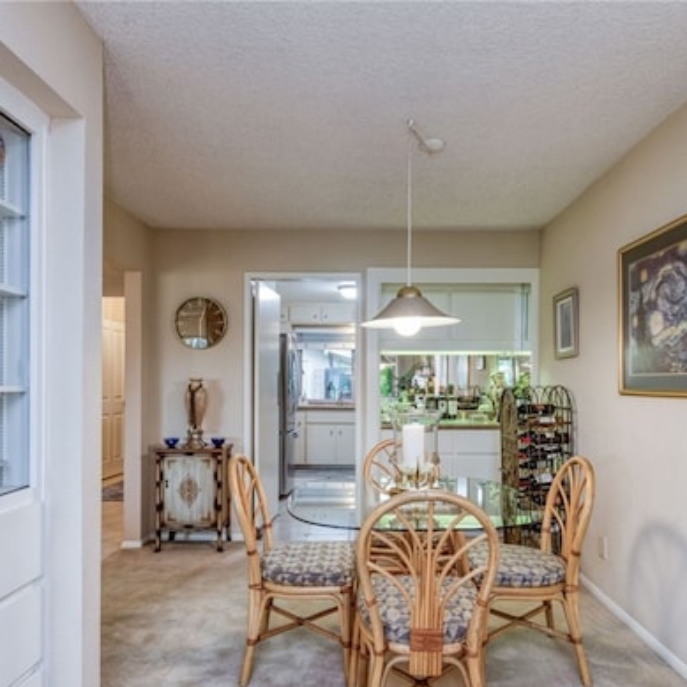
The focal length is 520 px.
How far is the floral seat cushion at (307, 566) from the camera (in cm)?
217.4
